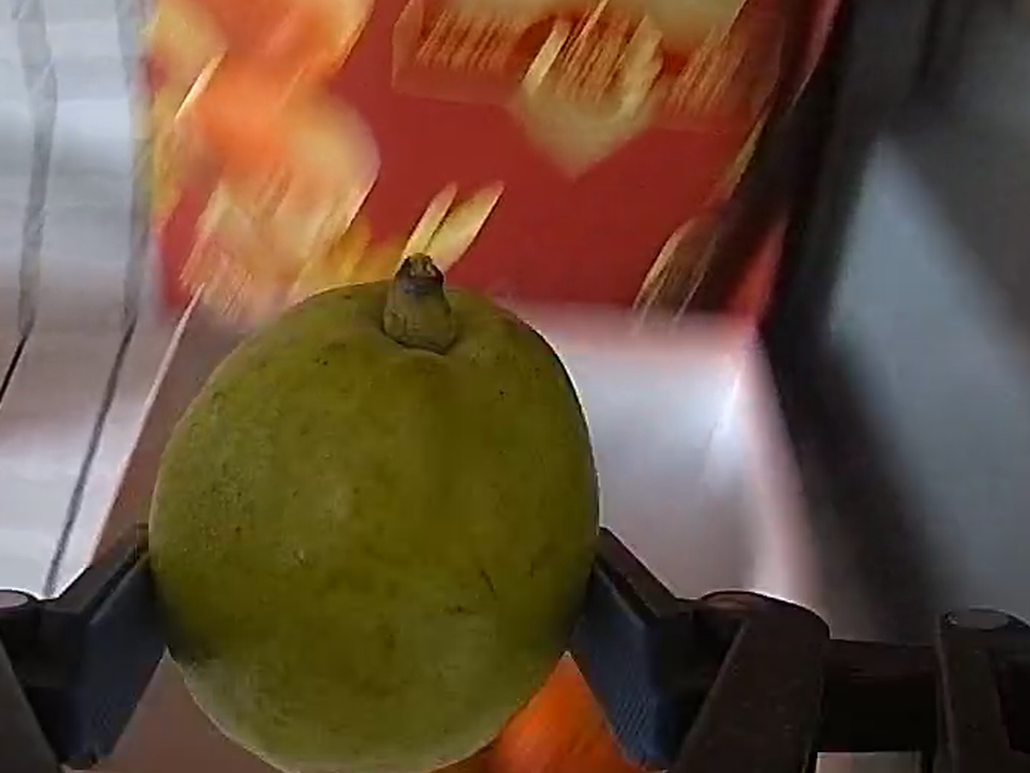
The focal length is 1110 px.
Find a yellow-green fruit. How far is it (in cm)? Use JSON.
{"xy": [379, 488], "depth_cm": 10.2}
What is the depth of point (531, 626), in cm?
10.6
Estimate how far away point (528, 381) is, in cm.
11.1
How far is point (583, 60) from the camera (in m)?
0.35
